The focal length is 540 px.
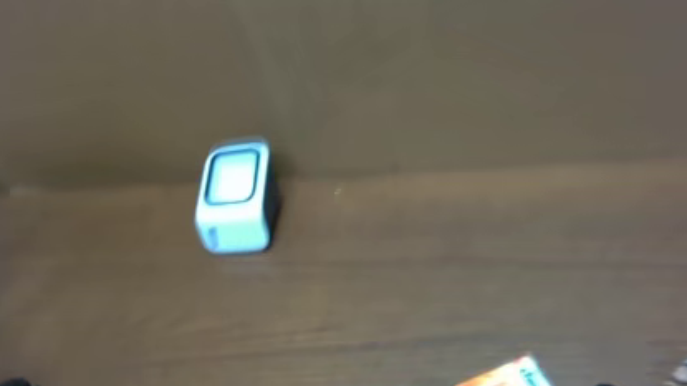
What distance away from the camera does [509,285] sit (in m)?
0.559

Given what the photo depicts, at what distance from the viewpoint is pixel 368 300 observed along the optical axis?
586 millimetres

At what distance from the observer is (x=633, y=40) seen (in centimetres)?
56.4

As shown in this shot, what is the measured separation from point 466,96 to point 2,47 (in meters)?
0.656

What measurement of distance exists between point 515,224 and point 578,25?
220 mm

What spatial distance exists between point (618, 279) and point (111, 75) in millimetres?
684

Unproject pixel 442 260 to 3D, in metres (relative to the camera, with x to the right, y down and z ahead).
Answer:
(0.111, 0.077, 0.605)

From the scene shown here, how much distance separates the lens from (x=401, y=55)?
629 mm

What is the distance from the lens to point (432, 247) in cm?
62.4

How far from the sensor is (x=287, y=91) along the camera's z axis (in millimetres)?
700

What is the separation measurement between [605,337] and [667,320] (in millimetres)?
57

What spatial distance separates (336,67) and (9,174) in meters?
0.695

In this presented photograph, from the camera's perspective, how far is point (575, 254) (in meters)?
0.570

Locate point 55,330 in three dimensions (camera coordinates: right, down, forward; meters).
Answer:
(-0.367, 0.175, 0.660)

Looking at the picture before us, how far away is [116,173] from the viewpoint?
2.921 feet

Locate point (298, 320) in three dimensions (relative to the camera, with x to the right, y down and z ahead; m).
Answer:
(-0.050, 0.141, 0.587)

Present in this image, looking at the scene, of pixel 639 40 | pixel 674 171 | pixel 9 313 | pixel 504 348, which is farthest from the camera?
pixel 9 313

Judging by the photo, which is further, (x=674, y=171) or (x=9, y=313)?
(x=9, y=313)

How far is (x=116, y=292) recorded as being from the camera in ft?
2.258

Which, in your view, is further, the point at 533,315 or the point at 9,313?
the point at 9,313

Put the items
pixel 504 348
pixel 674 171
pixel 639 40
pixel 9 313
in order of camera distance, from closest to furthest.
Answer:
pixel 504 348, pixel 639 40, pixel 674 171, pixel 9 313

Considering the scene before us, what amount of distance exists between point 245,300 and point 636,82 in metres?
0.498

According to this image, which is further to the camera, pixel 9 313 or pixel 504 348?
pixel 9 313
